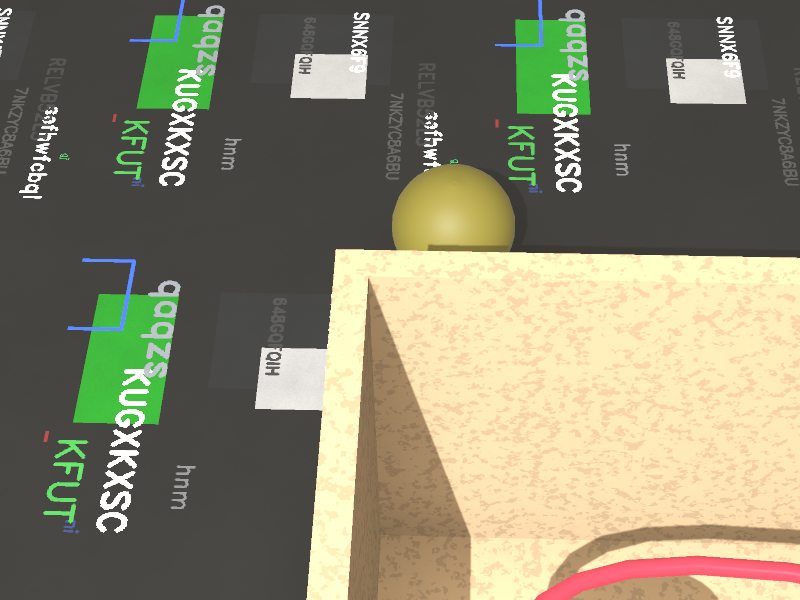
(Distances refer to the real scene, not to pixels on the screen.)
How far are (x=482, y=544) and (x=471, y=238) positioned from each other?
0.137 m

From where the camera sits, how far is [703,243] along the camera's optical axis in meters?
0.742

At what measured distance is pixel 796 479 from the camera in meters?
0.596

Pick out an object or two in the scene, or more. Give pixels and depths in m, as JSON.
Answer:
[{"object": "ball", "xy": [453, 212], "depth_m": 0.685}]

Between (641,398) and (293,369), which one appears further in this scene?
(293,369)

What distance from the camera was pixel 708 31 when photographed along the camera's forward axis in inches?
32.93

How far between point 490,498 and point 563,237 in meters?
0.175

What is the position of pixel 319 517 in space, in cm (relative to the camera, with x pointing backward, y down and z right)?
(-45.3, 6.4, -2.4)

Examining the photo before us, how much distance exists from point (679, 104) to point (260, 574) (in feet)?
1.111

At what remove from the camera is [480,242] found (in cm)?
68.8

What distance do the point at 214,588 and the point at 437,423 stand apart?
0.126 m

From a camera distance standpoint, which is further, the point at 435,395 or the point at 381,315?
the point at 435,395

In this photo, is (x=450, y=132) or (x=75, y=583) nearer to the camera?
(x=75, y=583)

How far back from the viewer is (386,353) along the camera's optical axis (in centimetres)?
54.3

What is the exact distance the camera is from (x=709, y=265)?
511 mm

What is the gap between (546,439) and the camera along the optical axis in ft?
1.906

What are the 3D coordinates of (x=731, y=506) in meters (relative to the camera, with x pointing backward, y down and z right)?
(-0.613, 0.082, 0.131)

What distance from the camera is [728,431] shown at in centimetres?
57.2
